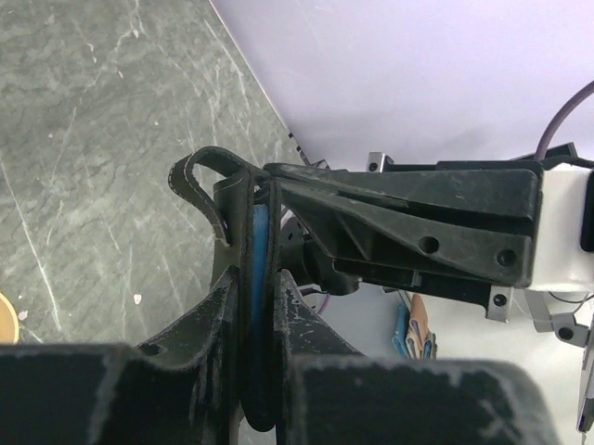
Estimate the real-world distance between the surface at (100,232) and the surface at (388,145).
520 millimeters.
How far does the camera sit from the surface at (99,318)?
368 millimeters.
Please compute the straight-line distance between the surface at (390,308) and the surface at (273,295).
795 millimeters.
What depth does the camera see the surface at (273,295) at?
116 millimeters.
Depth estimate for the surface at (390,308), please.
866 millimeters.
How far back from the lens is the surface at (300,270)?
542 millimeters.
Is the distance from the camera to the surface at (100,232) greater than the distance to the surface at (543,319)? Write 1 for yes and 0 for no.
0
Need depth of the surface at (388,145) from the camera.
734 millimeters.
